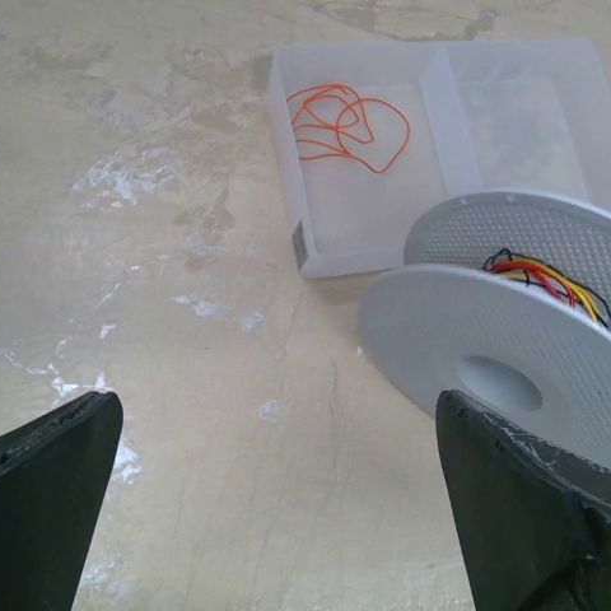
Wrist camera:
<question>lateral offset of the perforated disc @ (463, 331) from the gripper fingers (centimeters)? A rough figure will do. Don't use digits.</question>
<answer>right: ten centimetres</answer>
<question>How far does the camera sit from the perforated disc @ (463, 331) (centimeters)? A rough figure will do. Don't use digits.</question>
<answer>thirty-one centimetres</answer>
